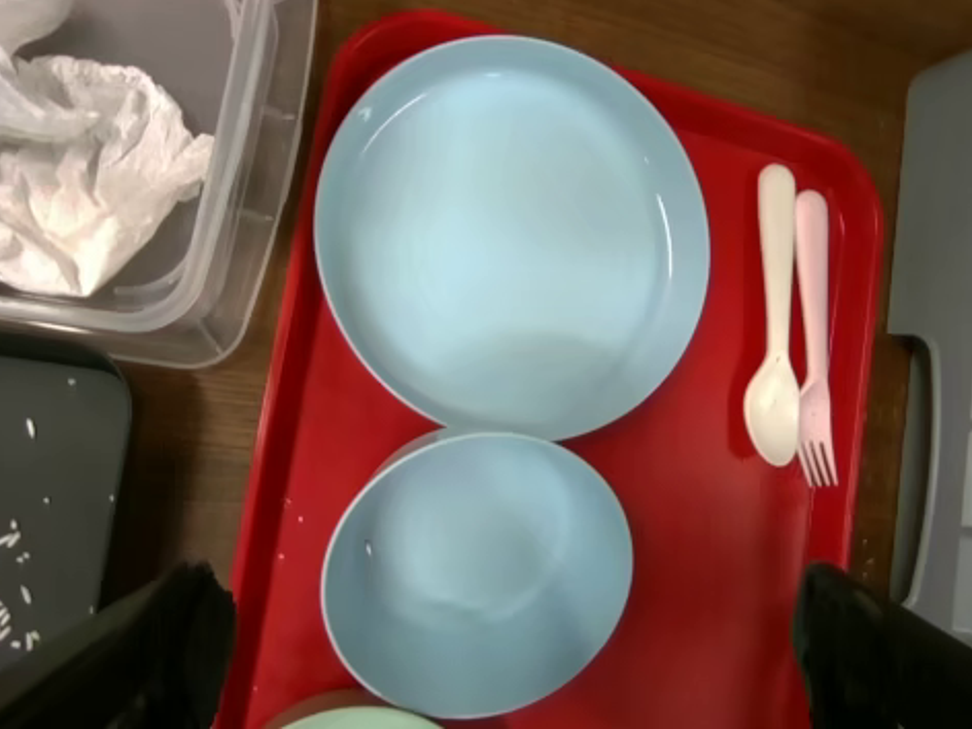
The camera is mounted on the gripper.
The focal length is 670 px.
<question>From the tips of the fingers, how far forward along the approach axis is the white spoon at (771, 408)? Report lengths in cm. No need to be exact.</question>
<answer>I'd say 23 centimetres.</answer>
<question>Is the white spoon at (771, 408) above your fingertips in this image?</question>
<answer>Yes.</answer>
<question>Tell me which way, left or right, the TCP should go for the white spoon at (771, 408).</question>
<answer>Right, as far as I can tell.</answer>
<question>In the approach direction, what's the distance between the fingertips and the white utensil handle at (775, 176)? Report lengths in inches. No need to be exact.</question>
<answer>Still 11 inches.</answer>
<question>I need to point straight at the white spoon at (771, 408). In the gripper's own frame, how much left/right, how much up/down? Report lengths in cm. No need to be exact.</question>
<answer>It's 13 centimetres right and 10 centimetres down in the gripper's frame.</answer>
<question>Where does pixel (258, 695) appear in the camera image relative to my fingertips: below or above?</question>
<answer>Pixel (258, 695) appears below the fingertips in the camera image.</answer>
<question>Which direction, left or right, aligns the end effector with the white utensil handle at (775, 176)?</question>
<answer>My answer: right.</answer>
